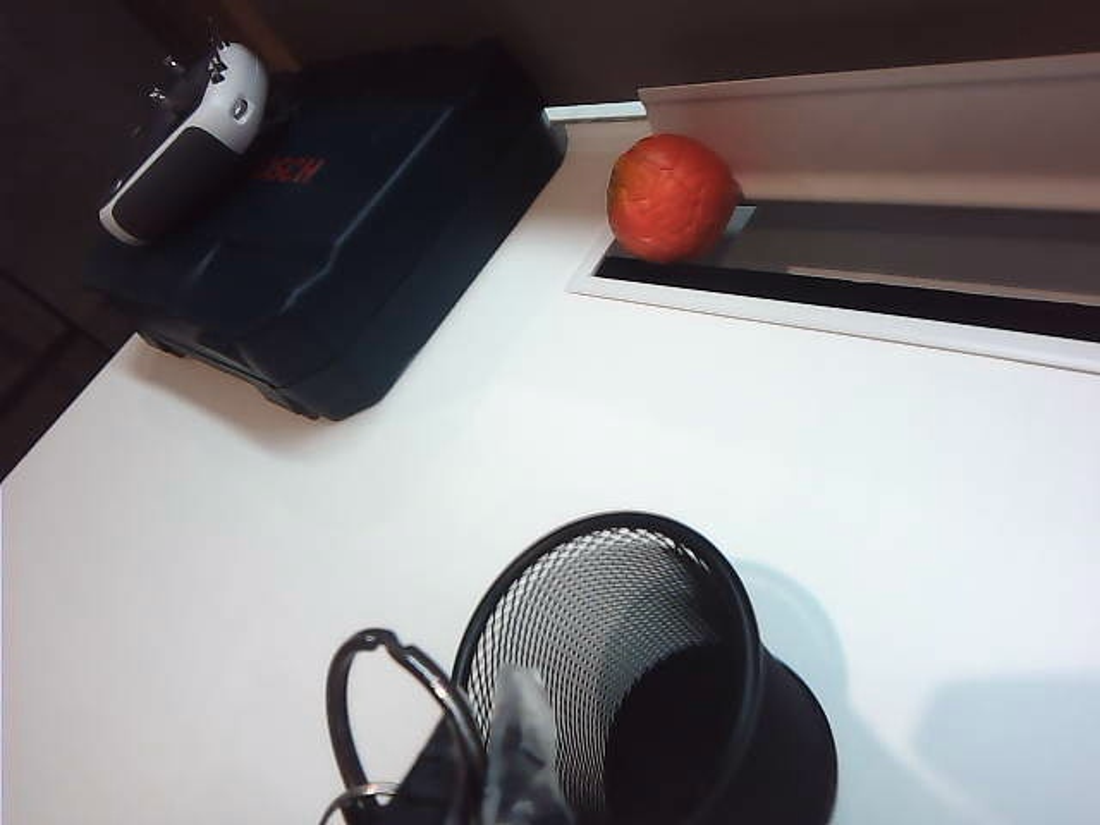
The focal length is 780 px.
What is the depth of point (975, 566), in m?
0.273
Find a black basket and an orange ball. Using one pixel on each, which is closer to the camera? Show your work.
Black basket: pixel (684, 726), depth ~ 28.4 cm
Orange ball: pixel (674, 193), depth ~ 42.2 cm
Depths: 28.4 < 42.2
Closer: black basket
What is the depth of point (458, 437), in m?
0.452
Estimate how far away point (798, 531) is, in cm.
31.3
